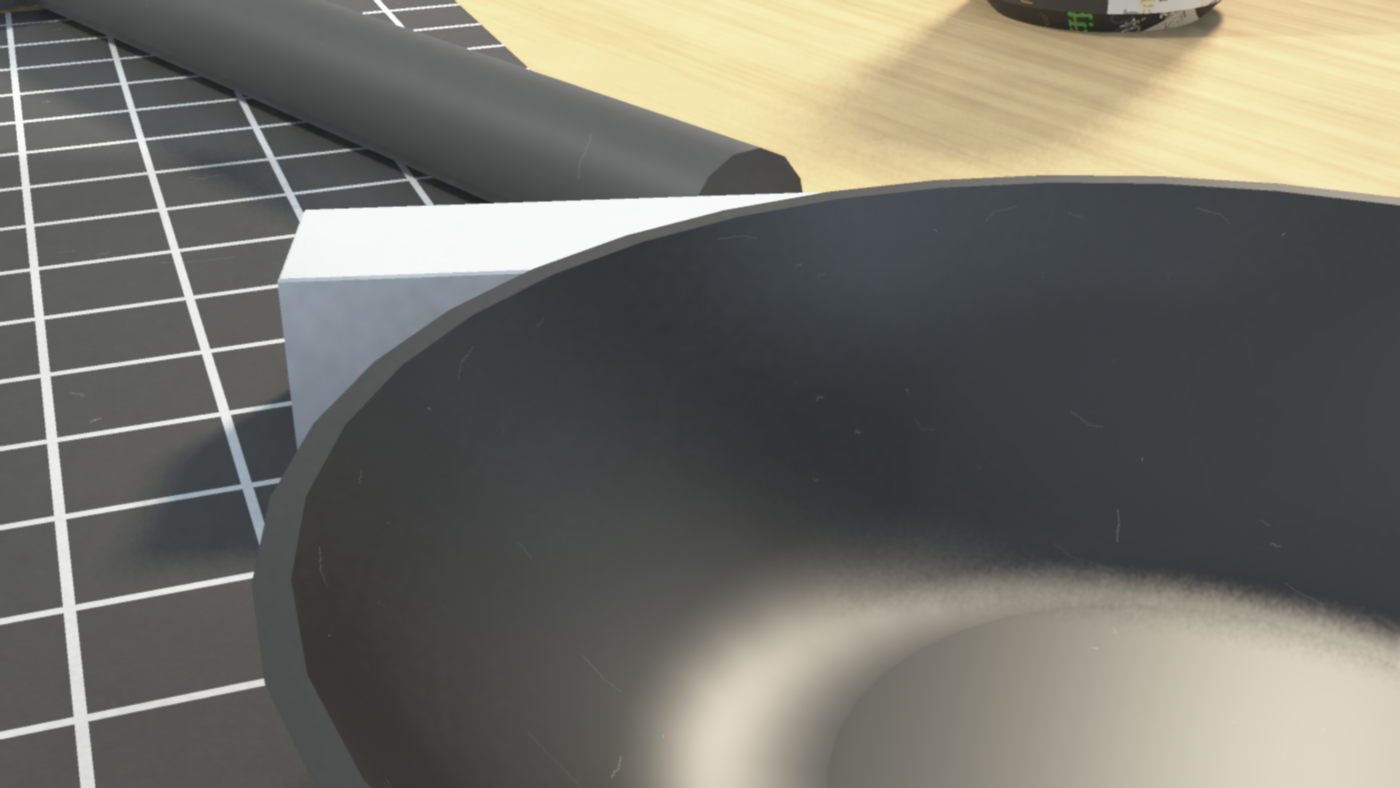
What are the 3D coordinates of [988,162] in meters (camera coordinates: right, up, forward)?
(0.057, 0.045, 0.358)

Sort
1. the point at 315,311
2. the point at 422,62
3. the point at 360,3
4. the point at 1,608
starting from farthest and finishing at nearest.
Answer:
the point at 360,3
the point at 422,62
the point at 315,311
the point at 1,608

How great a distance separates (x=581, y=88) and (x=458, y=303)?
0.281ft

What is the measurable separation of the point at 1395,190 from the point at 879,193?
0.160m

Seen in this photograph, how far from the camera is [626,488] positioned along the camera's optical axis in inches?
7.70

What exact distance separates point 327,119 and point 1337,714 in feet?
0.781

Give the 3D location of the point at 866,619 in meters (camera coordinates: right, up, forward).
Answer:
(0.018, -0.024, 0.197)

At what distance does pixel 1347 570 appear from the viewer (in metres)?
0.203

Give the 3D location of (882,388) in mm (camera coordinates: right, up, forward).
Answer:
(22, 1, 217)

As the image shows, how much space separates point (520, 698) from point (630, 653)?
1.8 centimetres

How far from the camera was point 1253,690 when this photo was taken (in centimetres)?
18.4

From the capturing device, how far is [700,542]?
0.646 feet

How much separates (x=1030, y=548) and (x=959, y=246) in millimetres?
39

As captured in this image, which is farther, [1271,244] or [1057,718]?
[1271,244]

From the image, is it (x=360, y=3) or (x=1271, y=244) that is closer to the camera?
(x=1271, y=244)

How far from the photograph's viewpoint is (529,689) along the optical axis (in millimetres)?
167

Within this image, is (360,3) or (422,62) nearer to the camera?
(422,62)

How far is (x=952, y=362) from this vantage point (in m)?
0.221

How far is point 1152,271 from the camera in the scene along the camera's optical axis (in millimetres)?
224

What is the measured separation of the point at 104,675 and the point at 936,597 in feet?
0.298

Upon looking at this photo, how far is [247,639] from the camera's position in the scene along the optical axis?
0.203 meters

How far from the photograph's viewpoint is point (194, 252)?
313 mm

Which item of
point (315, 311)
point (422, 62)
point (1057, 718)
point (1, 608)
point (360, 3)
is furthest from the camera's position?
point (360, 3)
